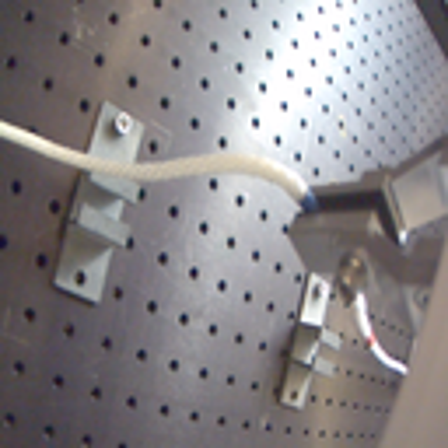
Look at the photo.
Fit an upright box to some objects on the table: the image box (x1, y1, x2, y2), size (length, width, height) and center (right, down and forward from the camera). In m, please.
1. gray metal bracket: [280, 273, 340, 410]; [0.086, 0.034, 0.030]; [0.077, 0.077, 0.295] m

